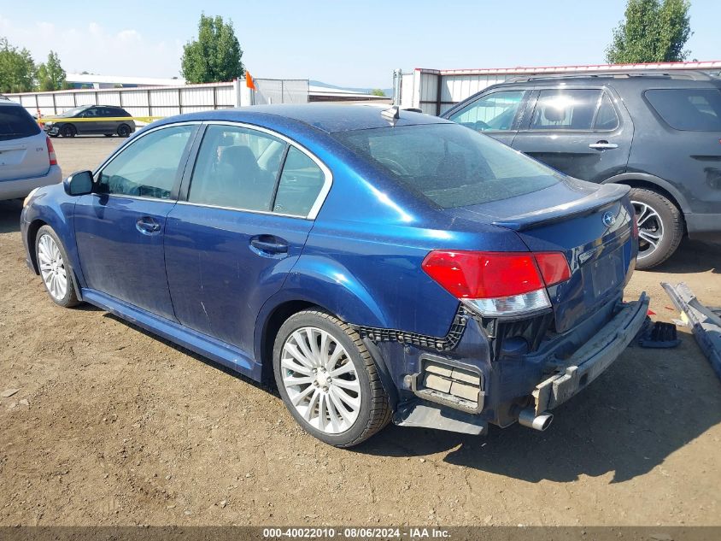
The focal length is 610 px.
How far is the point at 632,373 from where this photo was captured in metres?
3.95

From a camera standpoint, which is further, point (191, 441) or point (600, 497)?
point (191, 441)

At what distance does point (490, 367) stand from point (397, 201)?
0.86m

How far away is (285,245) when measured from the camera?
3100mm

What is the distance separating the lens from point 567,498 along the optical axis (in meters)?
2.79

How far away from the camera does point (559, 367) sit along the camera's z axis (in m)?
2.70

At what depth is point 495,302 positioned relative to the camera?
98.9 inches

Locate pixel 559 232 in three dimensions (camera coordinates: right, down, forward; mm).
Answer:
(885, -171, 2706)

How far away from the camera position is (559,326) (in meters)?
2.72

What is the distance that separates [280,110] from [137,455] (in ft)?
6.91

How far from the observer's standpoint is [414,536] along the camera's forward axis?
8.56 feet

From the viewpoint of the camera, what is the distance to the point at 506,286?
2517 mm

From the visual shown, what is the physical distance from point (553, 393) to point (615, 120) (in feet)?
14.8

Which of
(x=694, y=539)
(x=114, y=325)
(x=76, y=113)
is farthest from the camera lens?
(x=76, y=113)

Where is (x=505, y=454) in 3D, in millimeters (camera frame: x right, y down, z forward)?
(750, 952, 3146)

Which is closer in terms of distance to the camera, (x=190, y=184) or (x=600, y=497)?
(x=600, y=497)

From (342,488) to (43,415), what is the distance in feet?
6.26

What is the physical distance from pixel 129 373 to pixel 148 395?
367 mm

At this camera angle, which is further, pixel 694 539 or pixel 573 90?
pixel 573 90

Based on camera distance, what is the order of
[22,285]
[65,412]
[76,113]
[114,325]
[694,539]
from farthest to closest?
1. [76,113]
2. [22,285]
3. [114,325]
4. [65,412]
5. [694,539]

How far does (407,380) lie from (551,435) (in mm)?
1056

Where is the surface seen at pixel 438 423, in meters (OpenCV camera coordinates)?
(0.36, 0.69, 2.76)

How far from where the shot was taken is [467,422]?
2726 millimetres
